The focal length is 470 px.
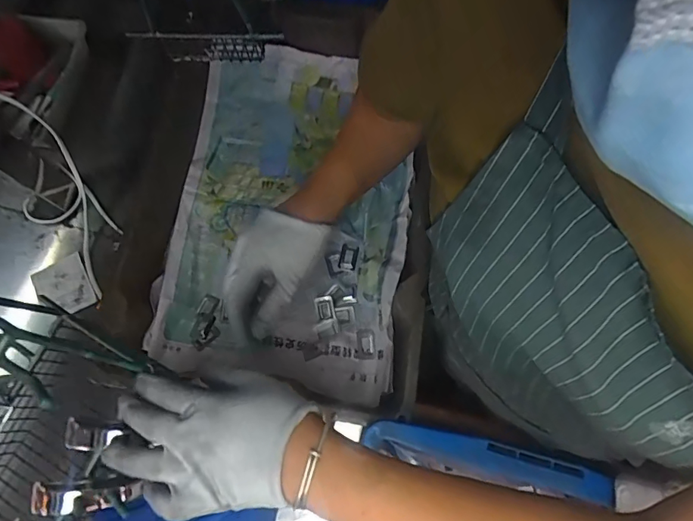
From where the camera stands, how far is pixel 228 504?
0.313 m

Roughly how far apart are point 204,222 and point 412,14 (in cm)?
50.3

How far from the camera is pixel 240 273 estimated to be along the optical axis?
0.381 metres

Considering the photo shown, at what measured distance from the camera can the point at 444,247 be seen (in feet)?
1.061

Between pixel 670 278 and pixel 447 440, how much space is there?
0.339m

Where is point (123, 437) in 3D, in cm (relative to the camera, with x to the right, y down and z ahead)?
(-16.3, 12.9, 34.4)

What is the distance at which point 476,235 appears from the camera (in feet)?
0.957

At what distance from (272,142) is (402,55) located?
17.92 inches

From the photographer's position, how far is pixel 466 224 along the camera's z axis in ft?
0.968

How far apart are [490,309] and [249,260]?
0.189m

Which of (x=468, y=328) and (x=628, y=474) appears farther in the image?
(x=628, y=474)

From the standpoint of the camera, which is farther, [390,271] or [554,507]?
[390,271]

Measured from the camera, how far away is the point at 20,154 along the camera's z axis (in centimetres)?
64.7

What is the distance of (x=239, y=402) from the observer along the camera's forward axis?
31.6 centimetres

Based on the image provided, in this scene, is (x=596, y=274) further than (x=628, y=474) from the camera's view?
No

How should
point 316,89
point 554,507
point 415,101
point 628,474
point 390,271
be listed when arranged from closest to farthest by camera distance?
1. point 554,507
2. point 415,101
3. point 628,474
4. point 390,271
5. point 316,89

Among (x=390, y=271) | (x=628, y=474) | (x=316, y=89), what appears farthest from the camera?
(x=316, y=89)

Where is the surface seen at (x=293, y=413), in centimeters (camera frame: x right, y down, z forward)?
(-3.5, 10.1, 31.1)

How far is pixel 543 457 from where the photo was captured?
1.600 ft

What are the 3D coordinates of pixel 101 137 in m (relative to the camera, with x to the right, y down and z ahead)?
(-0.425, -0.213, 0.812)

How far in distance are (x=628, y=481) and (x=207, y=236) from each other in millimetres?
597

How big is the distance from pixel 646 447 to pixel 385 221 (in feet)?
1.568

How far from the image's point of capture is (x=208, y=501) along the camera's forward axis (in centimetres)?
30.9
